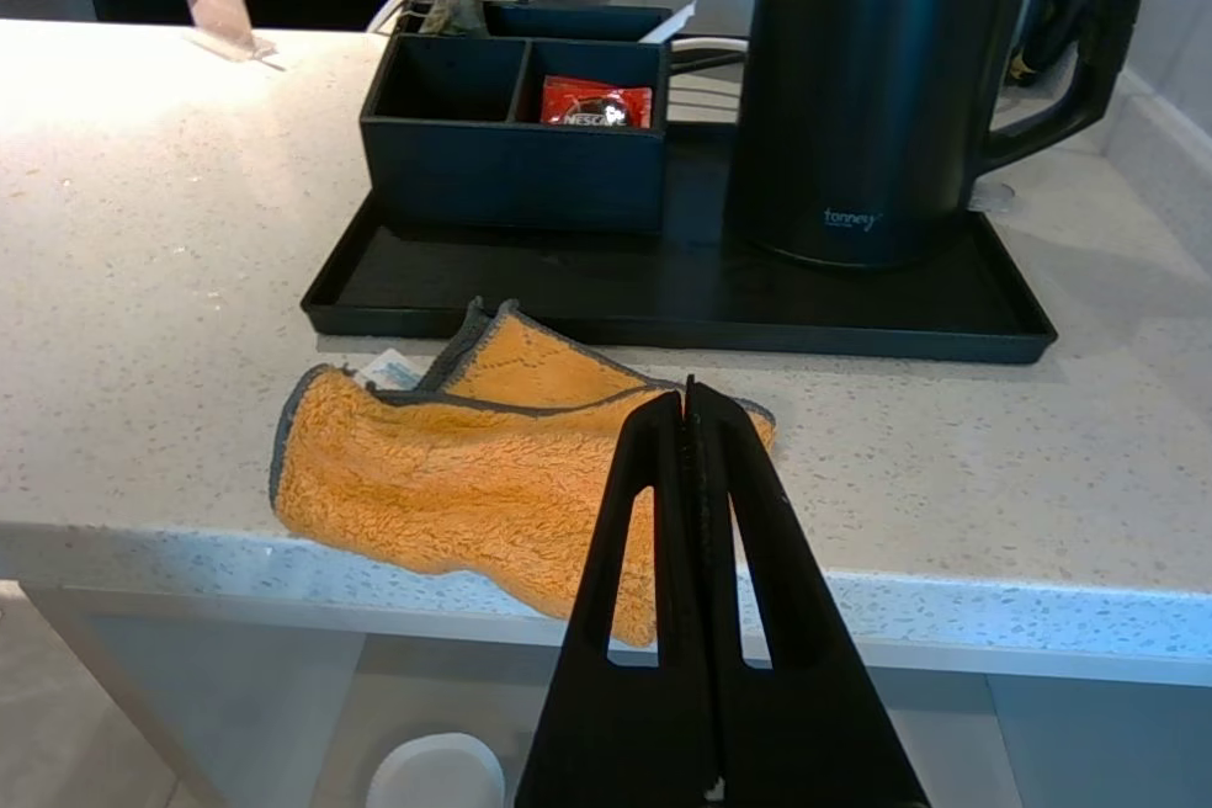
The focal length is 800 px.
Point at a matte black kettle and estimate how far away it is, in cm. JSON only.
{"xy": [866, 149], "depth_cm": 39.0}
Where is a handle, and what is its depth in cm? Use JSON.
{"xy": [1074, 115], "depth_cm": 41.1}
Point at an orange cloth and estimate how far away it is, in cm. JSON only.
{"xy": [445, 478], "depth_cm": 27.6}
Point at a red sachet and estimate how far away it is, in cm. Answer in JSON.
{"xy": [581, 102], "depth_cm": 46.2}
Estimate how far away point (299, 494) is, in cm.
28.2
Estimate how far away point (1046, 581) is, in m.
0.291
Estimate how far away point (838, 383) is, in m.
0.367
